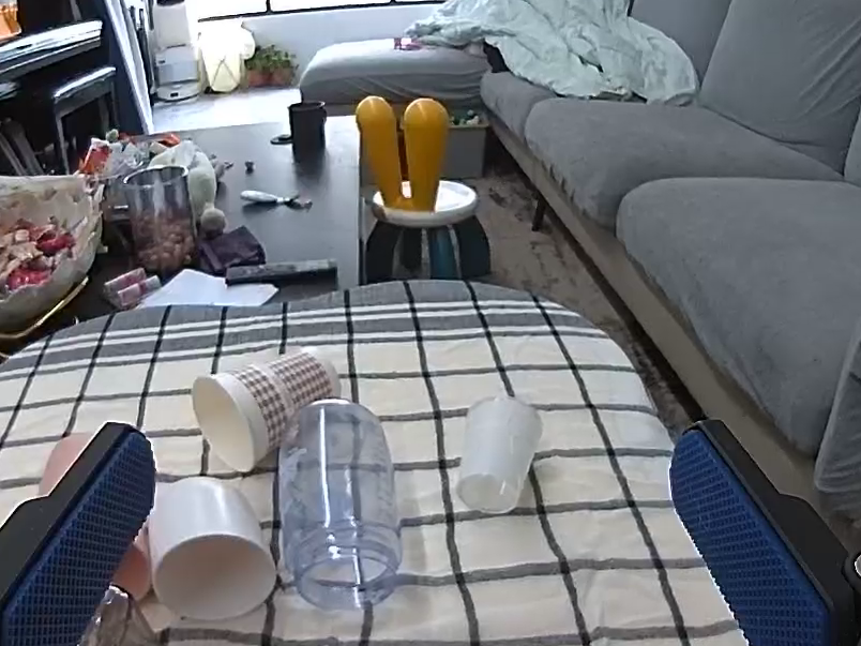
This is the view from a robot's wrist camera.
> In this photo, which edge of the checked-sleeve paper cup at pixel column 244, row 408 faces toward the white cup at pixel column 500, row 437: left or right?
right
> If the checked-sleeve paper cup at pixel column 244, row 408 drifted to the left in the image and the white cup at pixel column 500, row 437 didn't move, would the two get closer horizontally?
no
